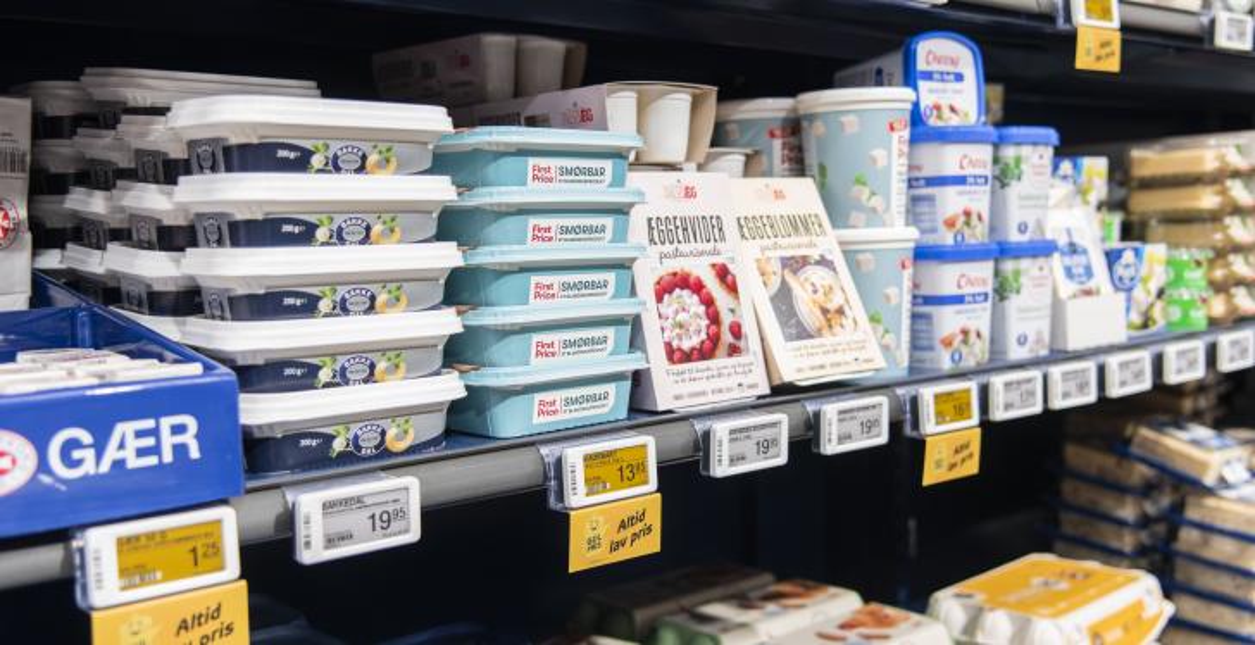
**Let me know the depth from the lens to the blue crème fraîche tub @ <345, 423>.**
~0.996 meters

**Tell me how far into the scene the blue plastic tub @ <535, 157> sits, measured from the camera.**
~1.067 meters

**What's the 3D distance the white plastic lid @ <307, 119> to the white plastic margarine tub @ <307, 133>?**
~0.012 meters

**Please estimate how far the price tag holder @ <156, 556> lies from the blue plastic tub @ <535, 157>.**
~0.314 meters

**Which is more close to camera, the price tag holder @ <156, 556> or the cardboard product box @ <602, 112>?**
the price tag holder

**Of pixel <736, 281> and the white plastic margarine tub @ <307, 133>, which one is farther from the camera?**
pixel <736, 281>

